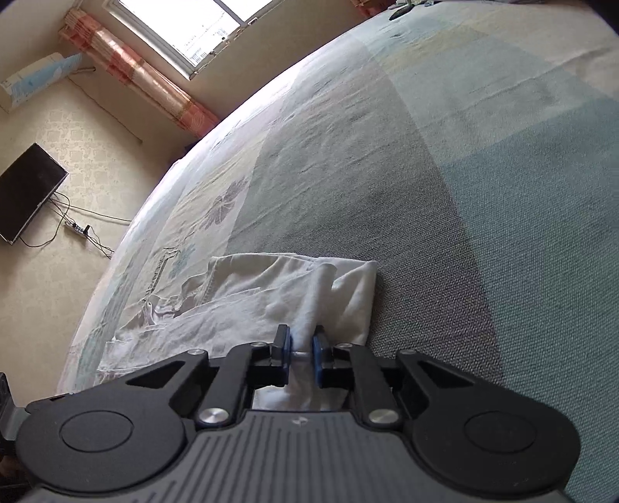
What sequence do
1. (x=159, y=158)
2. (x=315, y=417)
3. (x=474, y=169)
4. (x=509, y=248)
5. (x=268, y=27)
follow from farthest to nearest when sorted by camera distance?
1. (x=159, y=158)
2. (x=268, y=27)
3. (x=474, y=169)
4. (x=509, y=248)
5. (x=315, y=417)

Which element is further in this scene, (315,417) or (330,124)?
(330,124)

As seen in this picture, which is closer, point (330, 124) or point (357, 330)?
point (357, 330)

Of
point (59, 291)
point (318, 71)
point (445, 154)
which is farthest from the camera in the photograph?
point (59, 291)

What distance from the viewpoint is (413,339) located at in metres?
0.129

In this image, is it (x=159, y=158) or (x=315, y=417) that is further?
(x=159, y=158)

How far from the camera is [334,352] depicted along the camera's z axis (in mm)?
98

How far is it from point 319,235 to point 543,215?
6.49 inches

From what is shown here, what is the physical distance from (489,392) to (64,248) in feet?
7.367

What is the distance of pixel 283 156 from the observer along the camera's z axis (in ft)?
1.277

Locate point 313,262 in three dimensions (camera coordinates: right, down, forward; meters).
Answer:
(0.010, 0.004, 0.200)

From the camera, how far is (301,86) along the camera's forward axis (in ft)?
2.128

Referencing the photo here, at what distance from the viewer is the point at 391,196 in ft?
0.654

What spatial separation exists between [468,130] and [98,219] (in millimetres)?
2390

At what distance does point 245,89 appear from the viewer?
220.0cm

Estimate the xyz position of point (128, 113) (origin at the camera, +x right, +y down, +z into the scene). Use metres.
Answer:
(-1.673, -1.401, 2.215)

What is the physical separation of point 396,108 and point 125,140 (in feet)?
9.181

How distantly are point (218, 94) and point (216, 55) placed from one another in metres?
0.391

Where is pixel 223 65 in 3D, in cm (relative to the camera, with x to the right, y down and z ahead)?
(-65.3, -166.8, 205.9)

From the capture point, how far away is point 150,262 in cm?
55.8

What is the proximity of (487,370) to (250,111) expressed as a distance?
994 millimetres

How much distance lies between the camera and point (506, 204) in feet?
0.428

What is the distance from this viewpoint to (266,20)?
5.672ft
